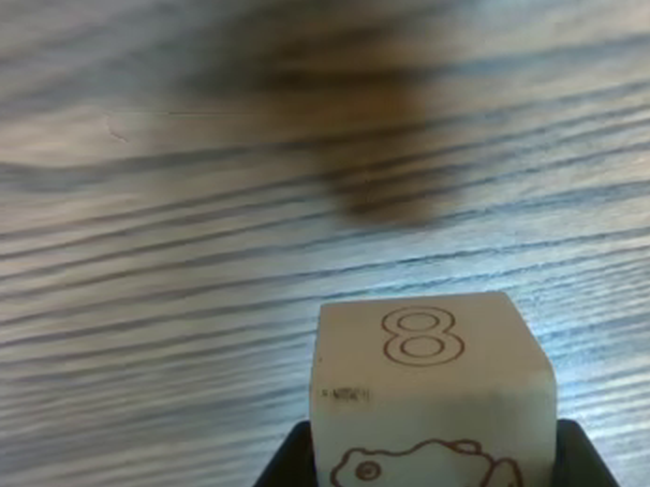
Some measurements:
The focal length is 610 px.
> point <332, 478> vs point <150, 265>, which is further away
Point <150, 265>
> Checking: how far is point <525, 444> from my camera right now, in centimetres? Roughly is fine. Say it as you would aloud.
Seven centimetres
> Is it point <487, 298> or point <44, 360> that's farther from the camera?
Point <44, 360>
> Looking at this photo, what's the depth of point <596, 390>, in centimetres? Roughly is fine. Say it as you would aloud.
Fourteen centimetres
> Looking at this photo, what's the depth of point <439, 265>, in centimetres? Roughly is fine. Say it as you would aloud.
Thirteen centimetres
